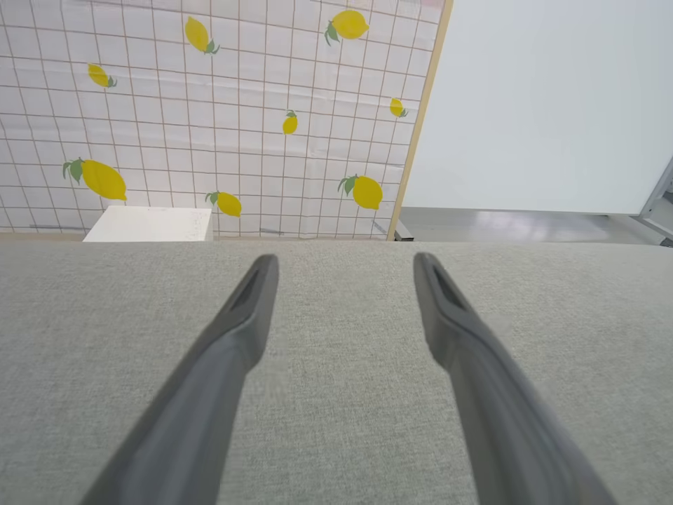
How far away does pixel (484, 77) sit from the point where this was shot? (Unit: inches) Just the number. 35.7
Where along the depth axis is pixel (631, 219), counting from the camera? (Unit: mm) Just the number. 1366
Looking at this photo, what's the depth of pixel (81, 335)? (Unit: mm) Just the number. 196
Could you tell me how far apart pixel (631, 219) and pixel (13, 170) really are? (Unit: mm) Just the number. 1990
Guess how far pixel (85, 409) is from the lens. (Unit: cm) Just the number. 16.0
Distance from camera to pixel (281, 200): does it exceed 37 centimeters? Yes.
